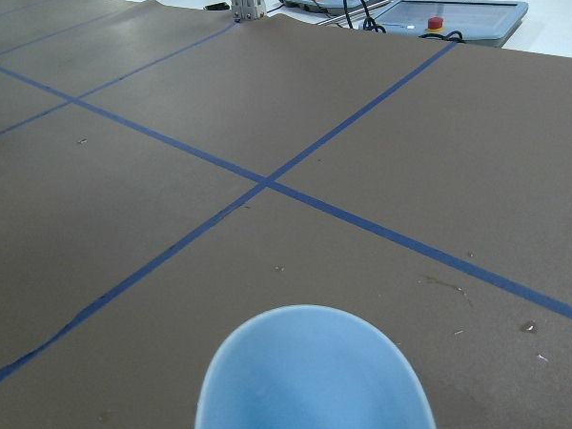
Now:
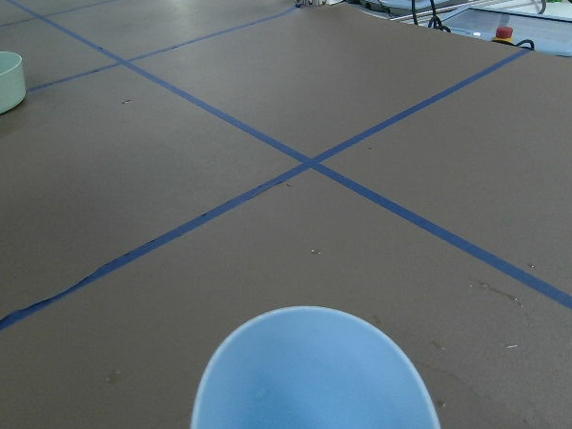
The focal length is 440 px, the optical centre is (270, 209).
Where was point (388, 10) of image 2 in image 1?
[325, 10]
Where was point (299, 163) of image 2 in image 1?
[255, 183]
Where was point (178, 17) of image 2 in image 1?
[122, 45]
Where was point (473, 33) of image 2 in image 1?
[407, 27]
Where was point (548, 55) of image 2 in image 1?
[476, 43]
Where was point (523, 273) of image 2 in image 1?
[464, 262]
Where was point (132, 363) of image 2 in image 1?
[122, 402]
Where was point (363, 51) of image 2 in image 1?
[304, 61]
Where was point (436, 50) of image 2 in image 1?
[371, 52]
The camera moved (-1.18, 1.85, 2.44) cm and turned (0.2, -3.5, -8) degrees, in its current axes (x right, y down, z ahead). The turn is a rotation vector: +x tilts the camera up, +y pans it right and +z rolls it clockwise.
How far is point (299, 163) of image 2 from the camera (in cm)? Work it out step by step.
Match in image 1: (255, 183)
Lens distortion: small
Corrected for the turn = (255, 183) rotated by (-0.2, 3.5, 8) degrees = (285, 185)
Disparity in y = 185 − 163 = 22 px
Pixels from centre = 185 − 209 = -24 px
Depth = (focal length × move down − pixels from centre × move ahead) ÷ disparity = (440 × 1.85 − (-24) × 2.44) ÷ 22 = (814 − (-58.56)) ÷ 22 = 872.56 ÷ 22 = 39.7 cm
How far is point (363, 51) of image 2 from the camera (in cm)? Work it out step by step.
Match in image 1: (304, 61)
Lens distortion: small
Corrected for the turn = (304, 61) rotated by (-0.2, 3.5, 8) degrees = (351, 70)
Disparity in y = 70 − 51 = 19 px
Pixels from centre = 70 − 209 = -139 px
Depth = (focal length × move down − pixels from centre × move ahead) ÷ disparity = (440 × 1.85 − (-139) × 2.44) ÷ 19 = (814 − (-339.16)) ÷ 19 = 1153.16 ÷ 19 = 60.7 cm
